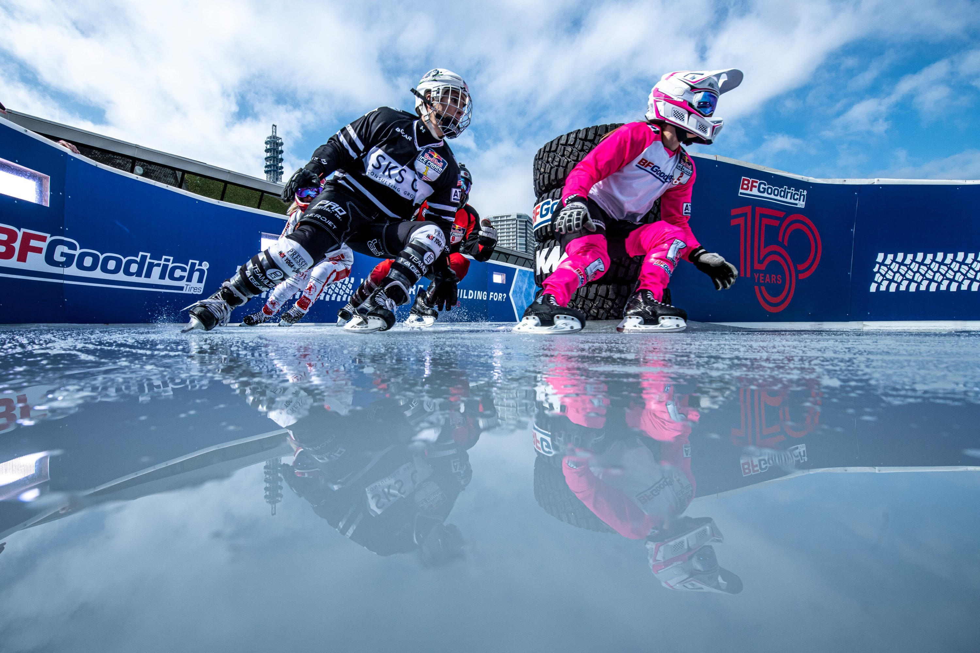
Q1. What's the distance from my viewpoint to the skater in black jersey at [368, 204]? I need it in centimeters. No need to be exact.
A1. 220 centimeters

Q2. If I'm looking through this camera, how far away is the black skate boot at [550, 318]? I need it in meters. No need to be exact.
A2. 1.89 meters

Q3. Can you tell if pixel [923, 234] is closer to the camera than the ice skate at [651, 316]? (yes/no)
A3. no

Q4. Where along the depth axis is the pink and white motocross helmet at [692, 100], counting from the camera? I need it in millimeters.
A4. 2136 millimeters

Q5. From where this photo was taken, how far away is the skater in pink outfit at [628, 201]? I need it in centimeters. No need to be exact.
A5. 231 centimeters

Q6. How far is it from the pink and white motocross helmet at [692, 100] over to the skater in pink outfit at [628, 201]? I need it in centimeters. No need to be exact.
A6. 44 centimeters

